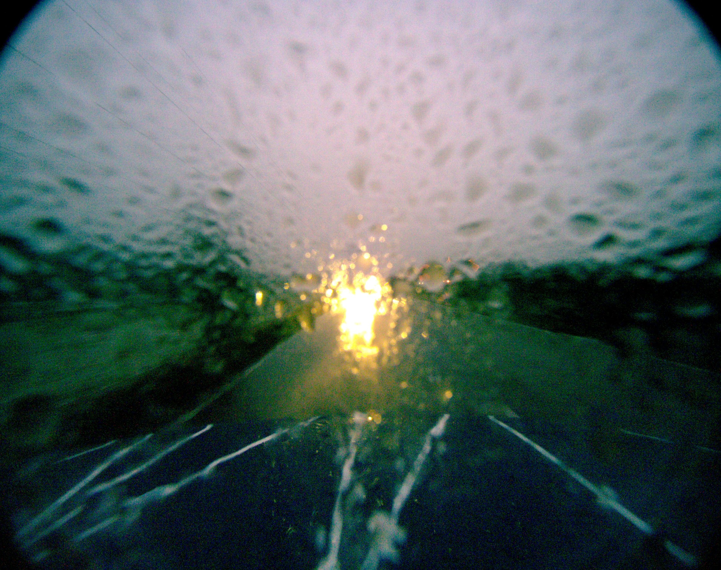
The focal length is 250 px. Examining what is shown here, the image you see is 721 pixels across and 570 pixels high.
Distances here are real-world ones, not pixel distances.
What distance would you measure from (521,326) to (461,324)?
7.00 feet

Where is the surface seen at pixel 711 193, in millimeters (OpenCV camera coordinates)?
(14039, -3792, 10156)

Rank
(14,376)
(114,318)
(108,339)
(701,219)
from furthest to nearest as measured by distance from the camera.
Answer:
(114,318)
(108,339)
(14,376)
(701,219)

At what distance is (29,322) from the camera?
34806mm

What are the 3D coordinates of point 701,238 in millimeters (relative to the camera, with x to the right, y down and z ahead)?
(11634, -1696, 8670)

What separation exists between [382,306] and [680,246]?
10.9 m

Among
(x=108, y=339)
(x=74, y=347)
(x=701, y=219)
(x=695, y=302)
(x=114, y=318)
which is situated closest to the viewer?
(x=695, y=302)

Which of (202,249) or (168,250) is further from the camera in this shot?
(202,249)

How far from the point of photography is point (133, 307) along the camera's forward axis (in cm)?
5634

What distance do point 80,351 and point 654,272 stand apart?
34903mm

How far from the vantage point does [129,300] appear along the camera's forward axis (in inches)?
2938

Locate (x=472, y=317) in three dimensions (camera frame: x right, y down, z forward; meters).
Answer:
(5.28, 1.43, 12.06)

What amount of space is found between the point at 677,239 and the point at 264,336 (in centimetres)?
1533

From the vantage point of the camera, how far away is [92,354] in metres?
19.0

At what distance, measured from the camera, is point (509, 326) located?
9643mm

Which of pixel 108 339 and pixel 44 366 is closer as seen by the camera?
pixel 44 366

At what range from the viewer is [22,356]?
61.2 feet

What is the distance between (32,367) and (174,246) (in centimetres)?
1527

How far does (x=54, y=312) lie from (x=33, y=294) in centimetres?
5656

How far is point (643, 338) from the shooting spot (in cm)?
914

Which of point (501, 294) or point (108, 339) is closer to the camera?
point (108, 339)

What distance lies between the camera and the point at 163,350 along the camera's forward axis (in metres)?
19.9

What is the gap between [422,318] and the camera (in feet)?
41.1
